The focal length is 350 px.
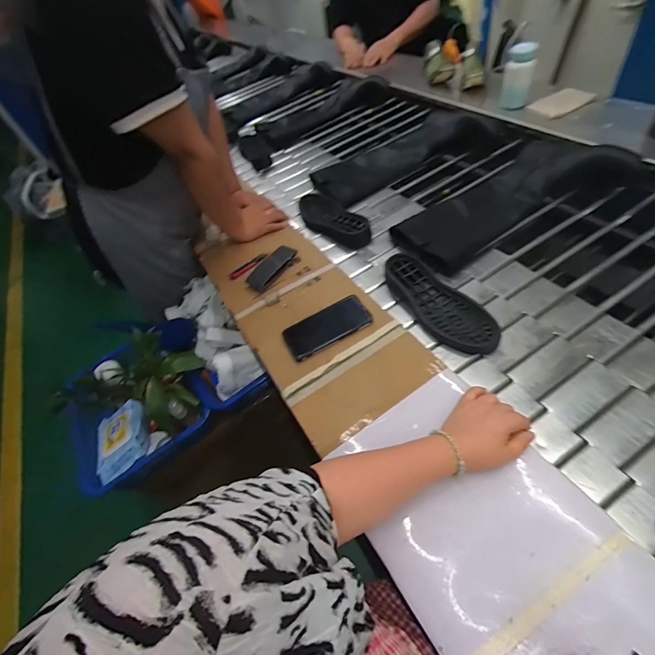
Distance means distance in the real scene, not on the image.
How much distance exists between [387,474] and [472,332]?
33.0 cm

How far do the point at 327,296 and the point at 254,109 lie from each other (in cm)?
119.4

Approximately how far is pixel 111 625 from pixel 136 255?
2.783 feet

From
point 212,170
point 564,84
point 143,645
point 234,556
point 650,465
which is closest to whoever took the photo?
point 143,645

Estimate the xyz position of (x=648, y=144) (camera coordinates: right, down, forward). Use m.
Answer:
(0.741, -0.422, 0.805)

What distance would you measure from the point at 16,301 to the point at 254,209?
1625mm

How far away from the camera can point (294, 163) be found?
117.5cm

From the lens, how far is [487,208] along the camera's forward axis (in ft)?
2.664

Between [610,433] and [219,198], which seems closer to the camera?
[610,433]

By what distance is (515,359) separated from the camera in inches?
23.39

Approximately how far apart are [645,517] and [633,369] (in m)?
0.215

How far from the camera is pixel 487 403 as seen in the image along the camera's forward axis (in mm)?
495

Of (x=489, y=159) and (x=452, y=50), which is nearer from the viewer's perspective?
(x=489, y=159)

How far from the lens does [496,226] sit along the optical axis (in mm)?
779

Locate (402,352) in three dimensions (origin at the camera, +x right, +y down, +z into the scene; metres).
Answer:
(0.130, 0.042, 0.602)

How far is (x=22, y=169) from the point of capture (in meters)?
2.022

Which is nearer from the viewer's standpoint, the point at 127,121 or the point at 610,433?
the point at 610,433

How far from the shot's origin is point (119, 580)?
167 millimetres

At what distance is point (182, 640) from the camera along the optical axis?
0.494 ft

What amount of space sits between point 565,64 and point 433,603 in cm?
145.1

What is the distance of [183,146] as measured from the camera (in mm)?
706

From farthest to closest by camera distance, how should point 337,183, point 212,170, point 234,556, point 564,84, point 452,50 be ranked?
point 452,50, point 564,84, point 337,183, point 212,170, point 234,556

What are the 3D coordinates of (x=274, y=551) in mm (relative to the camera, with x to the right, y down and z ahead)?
(-32, 136, 211)
